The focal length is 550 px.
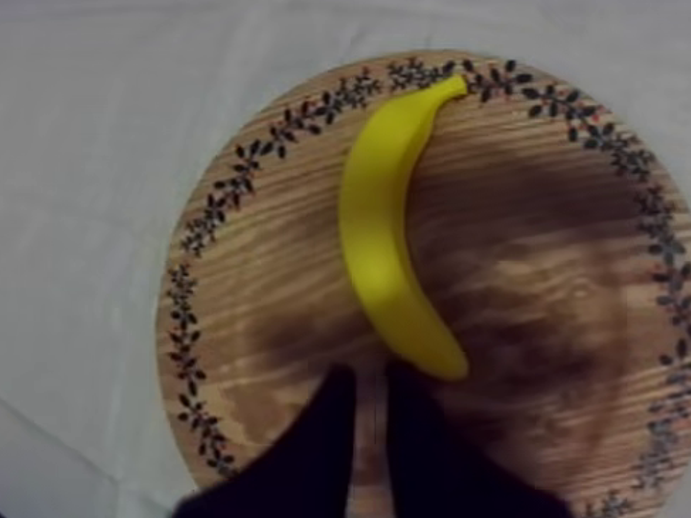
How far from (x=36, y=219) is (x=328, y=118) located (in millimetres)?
244

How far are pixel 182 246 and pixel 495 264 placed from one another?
0.179m

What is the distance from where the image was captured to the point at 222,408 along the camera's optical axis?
0.991 feet

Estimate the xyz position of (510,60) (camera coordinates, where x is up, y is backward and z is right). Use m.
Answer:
(0.104, -0.266, 0.085)

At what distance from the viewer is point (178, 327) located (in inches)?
12.37

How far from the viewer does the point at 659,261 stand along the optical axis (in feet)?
0.766

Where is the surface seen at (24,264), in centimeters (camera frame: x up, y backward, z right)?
(-0.4, -37.3, -24.7)

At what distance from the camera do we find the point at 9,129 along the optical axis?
398 mm

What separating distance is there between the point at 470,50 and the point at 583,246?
0.123 meters

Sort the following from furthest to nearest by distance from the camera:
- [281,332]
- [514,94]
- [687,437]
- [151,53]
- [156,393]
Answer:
[151,53]
[156,393]
[281,332]
[514,94]
[687,437]

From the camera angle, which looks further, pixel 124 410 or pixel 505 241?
pixel 124 410

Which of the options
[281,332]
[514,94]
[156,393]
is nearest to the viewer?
[514,94]

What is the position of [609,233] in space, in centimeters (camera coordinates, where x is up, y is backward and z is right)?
(1.2, -24.4, 12.7)

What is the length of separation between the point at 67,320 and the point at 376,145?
251 millimetres

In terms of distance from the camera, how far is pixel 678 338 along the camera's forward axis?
22.6 cm

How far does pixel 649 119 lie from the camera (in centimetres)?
24.8

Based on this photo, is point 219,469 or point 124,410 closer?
point 219,469

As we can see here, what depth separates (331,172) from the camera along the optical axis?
29.6 centimetres

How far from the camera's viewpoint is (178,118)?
0.336 m

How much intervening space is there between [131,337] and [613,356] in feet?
0.922

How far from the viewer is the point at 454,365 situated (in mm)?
255

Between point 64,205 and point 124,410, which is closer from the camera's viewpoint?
point 124,410

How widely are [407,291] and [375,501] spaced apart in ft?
0.378
